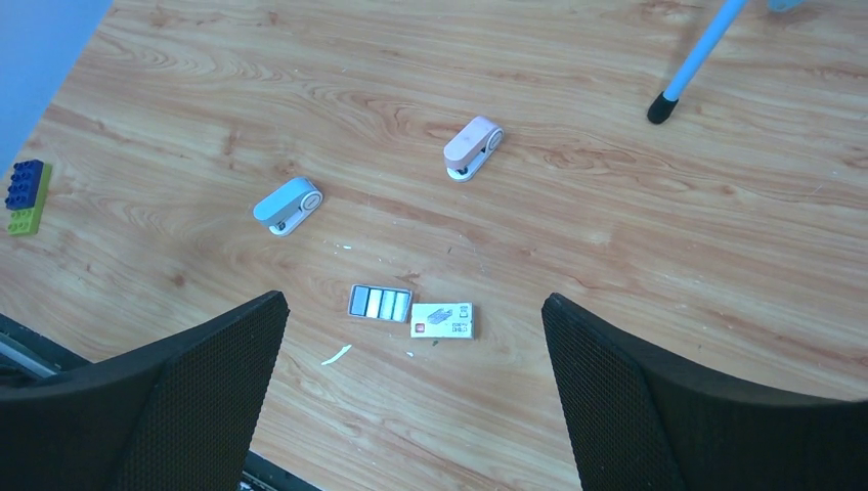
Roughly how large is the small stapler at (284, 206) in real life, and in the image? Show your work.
Physical size ≈ 6.2 cm
Endpoints: (265, 226), (310, 183)
Apparent size = √((310 - 265)² + (226 - 183)²) = 62 px
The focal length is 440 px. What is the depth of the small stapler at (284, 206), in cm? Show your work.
Depth = focal length × physical size / apparent size = 440 × 6.2 / 62 = 44.0 cm
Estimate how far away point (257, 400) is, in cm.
12.7
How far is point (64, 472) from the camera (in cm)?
6.2
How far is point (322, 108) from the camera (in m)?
0.507
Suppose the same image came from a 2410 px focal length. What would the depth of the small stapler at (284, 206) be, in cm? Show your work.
Depth = focal length × physical size / apparent size = 2410 × 6.2 / 62 = 241.0 cm
